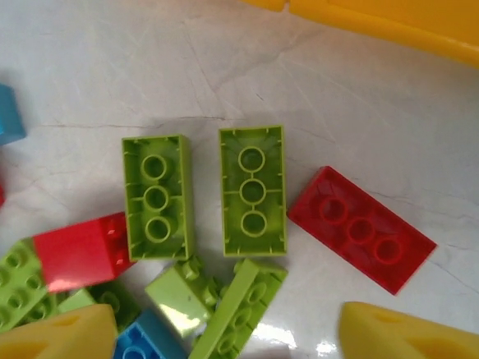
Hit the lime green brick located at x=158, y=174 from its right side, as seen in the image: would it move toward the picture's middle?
No
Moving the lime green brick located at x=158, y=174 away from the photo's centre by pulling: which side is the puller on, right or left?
Left
